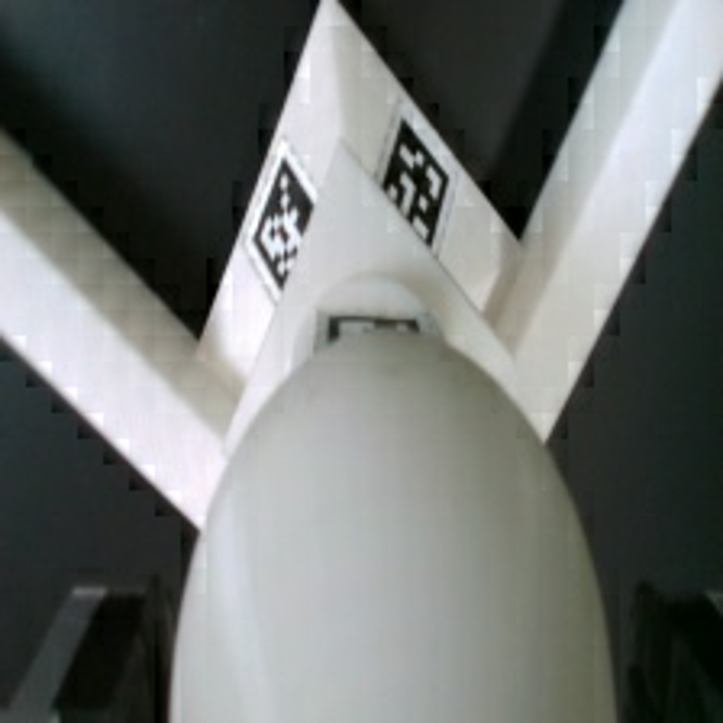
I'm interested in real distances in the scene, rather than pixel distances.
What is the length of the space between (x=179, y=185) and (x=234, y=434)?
0.07m

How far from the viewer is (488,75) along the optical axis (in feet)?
0.60

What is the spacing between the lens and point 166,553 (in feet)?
0.69

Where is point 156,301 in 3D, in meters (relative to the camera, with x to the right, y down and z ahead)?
(-0.077, -0.011, 0.188)

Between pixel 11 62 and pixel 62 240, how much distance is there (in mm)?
41

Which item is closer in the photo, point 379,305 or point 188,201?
point 379,305

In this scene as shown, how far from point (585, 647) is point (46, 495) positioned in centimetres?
20.7

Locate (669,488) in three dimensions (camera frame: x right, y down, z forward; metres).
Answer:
(0.129, 0.032, 0.218)

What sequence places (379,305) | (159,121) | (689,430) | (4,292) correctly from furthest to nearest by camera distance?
(689,430), (159,121), (4,292), (379,305)

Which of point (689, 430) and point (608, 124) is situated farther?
point (689, 430)

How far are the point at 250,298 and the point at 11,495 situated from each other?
108 millimetres

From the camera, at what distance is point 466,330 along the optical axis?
0.13m

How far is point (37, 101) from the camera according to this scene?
17.4 centimetres

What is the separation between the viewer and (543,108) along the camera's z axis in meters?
0.18

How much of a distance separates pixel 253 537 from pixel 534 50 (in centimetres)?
15.9

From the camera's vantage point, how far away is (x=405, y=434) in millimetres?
61

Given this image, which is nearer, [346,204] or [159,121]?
[346,204]

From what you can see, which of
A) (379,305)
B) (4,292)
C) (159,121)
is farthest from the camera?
(159,121)

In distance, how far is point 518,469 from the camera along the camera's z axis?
0.06 meters

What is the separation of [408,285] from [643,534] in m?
0.15

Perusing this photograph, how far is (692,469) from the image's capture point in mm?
217

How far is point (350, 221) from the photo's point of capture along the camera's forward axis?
12.5 cm

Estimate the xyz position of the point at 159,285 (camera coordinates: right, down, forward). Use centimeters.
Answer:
(-7.6, -1.5, 18.8)
